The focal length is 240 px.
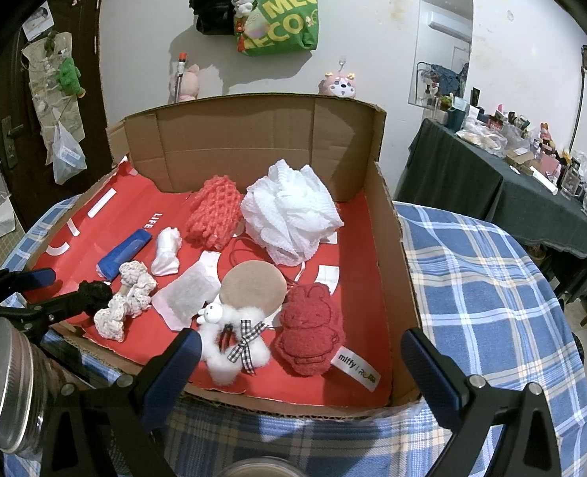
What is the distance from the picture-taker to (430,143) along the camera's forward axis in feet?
2.92

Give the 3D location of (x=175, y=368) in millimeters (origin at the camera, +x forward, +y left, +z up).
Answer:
(75, 46, -48)

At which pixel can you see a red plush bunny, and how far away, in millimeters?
(311, 334), 141 millimeters

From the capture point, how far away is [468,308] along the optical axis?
186 mm

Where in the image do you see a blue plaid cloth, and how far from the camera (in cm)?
[497,287], 20.1 cm

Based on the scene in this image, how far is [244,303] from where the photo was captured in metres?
0.18

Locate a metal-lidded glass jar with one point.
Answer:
[11, 385]

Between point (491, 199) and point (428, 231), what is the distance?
446mm

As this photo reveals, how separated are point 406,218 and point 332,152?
131 mm

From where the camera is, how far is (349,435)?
0.372ft

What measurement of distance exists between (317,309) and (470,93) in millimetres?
1322

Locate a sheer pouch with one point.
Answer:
(187, 297)

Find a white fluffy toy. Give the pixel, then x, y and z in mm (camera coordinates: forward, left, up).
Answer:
(236, 348), at (145, 38, -72)

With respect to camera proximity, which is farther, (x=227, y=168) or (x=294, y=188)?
(x=227, y=168)

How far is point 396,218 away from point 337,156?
0.14 m

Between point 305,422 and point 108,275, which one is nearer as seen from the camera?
point 305,422

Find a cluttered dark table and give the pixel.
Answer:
(517, 180)

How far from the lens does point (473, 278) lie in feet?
0.69

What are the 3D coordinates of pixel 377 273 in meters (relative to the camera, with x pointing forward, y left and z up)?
(0.187, -0.068, -0.028)

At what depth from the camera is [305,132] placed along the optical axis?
0.869 ft

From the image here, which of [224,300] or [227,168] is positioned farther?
[227,168]

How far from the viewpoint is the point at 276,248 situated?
8.63 inches

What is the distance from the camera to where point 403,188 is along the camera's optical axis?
3.910 feet
